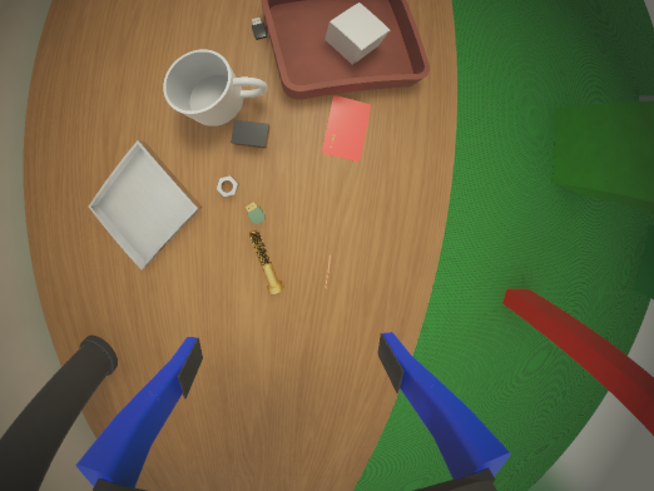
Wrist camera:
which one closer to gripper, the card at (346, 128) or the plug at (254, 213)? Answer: Closest is the plug.
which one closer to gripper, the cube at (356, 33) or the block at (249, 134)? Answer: Closest is the block.
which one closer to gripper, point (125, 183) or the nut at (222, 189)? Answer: Closest is the nut at (222, 189).
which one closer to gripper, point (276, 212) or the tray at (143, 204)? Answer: Closest is point (276, 212).
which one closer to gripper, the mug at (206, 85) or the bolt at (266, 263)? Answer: Closest is the bolt.
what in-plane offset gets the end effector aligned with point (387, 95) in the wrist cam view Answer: Approximately 14.1 centimeters right and 21.6 centimeters up.
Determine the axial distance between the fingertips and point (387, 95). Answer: Close to 25.6 centimeters.
